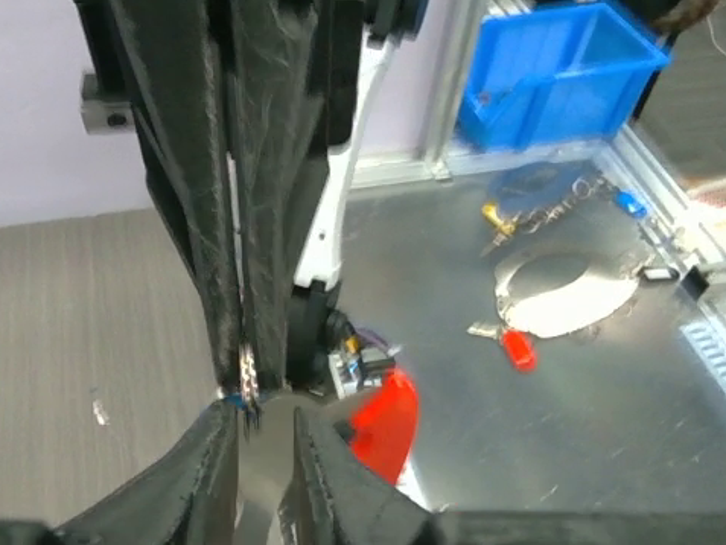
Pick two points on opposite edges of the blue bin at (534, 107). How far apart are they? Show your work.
Real size ≈ 17.8 cm
Edge pixels: (552, 8), (570, 139)
Size in the image = √((570 − 552)² + (139 − 8)²) = 132 px
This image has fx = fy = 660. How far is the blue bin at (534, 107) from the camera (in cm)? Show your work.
Depth = focal length × real size / size in the image = 660 × 17.8 / 132 = 89.0 cm
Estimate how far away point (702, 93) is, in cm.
240.6
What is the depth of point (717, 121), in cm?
229.9
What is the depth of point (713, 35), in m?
2.659
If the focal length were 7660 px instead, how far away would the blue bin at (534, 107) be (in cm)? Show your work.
Depth = focal length × real size / size in the image = 7660 × 17.8 / 132 = 1032.9 cm
